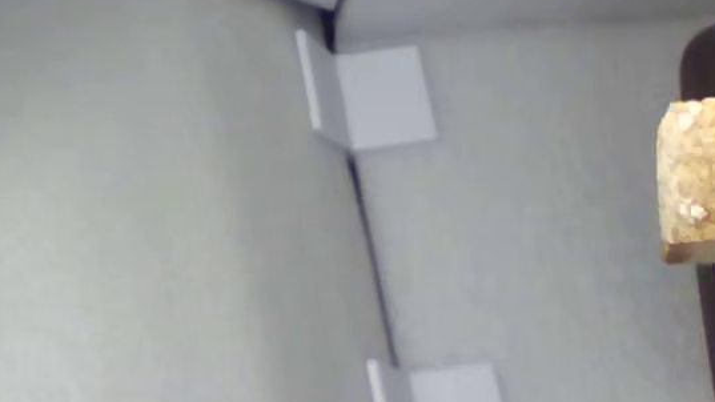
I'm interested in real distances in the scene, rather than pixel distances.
range the spot at pixel x=654, y=17 to the spot at pixel x=320, y=183:
0.328 metres
less depth (the spot at pixel x=654, y=17 vs the spot at pixel x=320, y=183):
The spot at pixel x=320, y=183
the spot at pixel x=545, y=135 depth (from camera):
0.749 metres
the spot at pixel x=456, y=108 camera depth:
0.742 metres
the spot at pixel x=65, y=226 depth (from camera):
0.459 metres
camera-to-spot at pixel x=83, y=157 distance:
0.484 metres
depth reading for the spot at pixel x=380, y=59:
0.743 metres
Distance (the spot at pixel x=65, y=226, the spot at pixel x=380, y=59):
0.345 metres
